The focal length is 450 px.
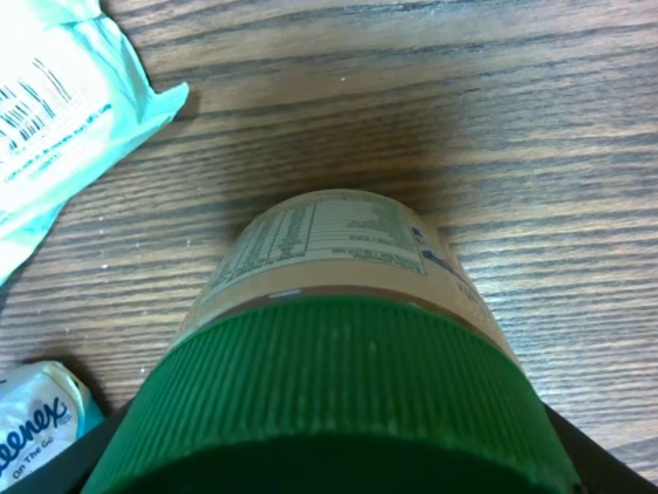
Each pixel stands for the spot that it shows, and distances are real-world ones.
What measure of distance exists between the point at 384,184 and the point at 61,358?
0.394ft

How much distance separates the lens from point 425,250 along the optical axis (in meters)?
0.089

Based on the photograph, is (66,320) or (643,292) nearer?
(643,292)

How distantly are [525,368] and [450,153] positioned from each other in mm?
71

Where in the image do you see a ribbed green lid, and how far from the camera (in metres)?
[322, 398], 0.051 metres

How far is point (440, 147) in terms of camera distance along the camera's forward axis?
0.368 ft

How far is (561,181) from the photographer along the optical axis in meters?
0.112

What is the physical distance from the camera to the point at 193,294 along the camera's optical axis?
13.5 centimetres

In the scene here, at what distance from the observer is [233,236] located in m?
0.127

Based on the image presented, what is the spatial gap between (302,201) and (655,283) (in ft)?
0.329

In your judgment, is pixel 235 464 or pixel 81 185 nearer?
pixel 235 464

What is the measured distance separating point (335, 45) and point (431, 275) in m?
0.062

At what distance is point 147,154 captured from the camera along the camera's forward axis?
4.75 inches

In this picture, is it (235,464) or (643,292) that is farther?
(643,292)

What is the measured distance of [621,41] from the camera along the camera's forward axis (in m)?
0.099

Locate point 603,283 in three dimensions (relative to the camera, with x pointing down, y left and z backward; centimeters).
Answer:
(1.0, -7.7, -12.1)

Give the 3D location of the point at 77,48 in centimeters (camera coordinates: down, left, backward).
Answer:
(-4.3, 5.4, -9.6)

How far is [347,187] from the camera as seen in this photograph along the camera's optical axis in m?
0.118
